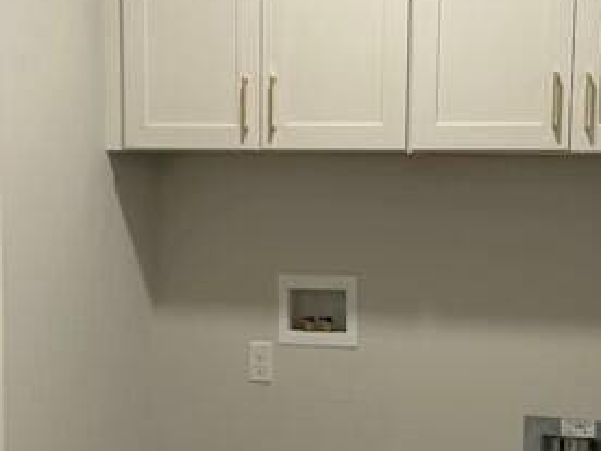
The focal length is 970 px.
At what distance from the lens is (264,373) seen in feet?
10.4

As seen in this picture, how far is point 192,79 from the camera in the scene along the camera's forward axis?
2.87 metres

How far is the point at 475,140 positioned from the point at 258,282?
2.99 ft

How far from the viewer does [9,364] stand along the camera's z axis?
8.14 ft

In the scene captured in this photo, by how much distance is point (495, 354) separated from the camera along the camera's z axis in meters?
2.96

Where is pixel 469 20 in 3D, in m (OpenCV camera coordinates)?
(0.46, -0.55, 2.63)

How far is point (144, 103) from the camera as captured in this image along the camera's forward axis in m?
2.91

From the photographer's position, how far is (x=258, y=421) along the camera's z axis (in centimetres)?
318

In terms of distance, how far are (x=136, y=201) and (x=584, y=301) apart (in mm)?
1435

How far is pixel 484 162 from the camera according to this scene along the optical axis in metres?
2.95

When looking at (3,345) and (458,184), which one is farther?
(458,184)

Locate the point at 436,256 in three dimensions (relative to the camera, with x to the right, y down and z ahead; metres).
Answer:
(0.42, 0.10, 3.00)

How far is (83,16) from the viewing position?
2830 millimetres

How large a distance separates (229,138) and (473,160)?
0.74m

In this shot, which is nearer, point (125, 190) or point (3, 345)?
point (3, 345)

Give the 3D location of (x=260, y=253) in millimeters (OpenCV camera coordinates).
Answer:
(-130, 94, 3166)

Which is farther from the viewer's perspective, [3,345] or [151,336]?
[151,336]

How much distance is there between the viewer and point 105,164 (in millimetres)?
2946

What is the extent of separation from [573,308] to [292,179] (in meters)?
0.97

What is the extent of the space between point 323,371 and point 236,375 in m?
0.30

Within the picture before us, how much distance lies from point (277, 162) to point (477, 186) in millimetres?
646
